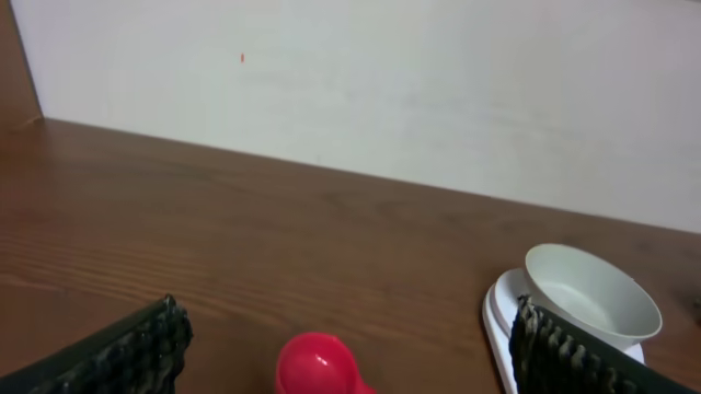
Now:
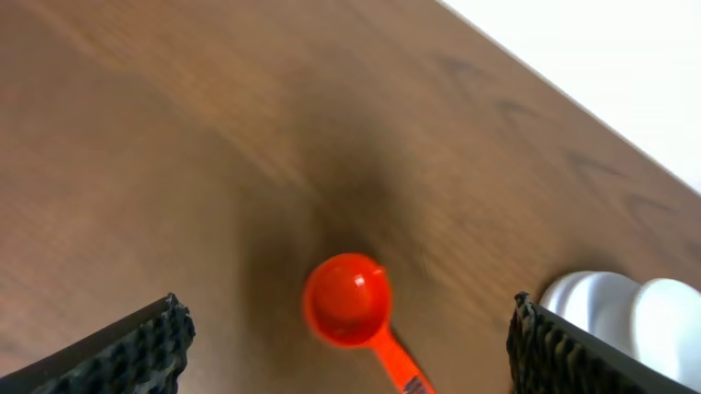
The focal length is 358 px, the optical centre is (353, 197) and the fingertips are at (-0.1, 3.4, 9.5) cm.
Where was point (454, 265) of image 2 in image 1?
[399, 322]
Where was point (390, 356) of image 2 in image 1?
out of view
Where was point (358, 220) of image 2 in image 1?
[303, 319]
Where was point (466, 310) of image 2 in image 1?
[423, 350]
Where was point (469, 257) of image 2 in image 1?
[409, 312]
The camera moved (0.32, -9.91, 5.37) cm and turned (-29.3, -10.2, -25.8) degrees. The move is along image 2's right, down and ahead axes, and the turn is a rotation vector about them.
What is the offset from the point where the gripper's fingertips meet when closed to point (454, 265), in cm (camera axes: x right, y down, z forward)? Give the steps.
In image 1: (399, 322)
Lens distortion: small
With the camera's turn undone = (399, 322) rotated by (29.3, 10.2, 25.8) degrees = (443, 162)
Parallax in y = 162 - 265 = -103 px
Pixels from centre = 162 - 197 = -35 px
Depth = (focal length * move down - pixels from centre * move ahead) / parallax = (358 * (-9.91) - (-35) * 5.37) / (-103) = (-3547.78 - (-187.95)) / (-103) = -3359.83 / (-103) = 32.6 cm
Right of the camera = (x - centre x) * depth / focal length = (454 - 353) * 32.6 / 358 = 9.2 cm
Down from the camera = (y - centre y) * depth / focal length = (265 - 197) * 32.6 / 358 = 6.2 cm
Offset = (right, down, depth) - fingertips = (9.2, 6.2, 32.6) - (-0.1, 3.4, 9.5) = (9.3, 2.8, 23.1) cm
Between the fingers? no
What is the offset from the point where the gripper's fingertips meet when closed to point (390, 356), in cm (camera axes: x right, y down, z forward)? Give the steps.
In image 1: out of view, so can't triangulate
Depth ~ 25.7 cm
Right of the camera = (x - centre x) * depth / focal length = (390 - 353) * 25.7 / 358 = 2.7 cm
Down from the camera = (y - centre y) * depth / focal length = (356 - 197) * 25.7 / 358 = 11.4 cm
Offset = (right, down, depth) - fingertips = (2.7, 11.4, 25.7) - (-0.1, 3.4, 9.5) = (2.8, 8.0, 16.2) cm
Between the fingers? no
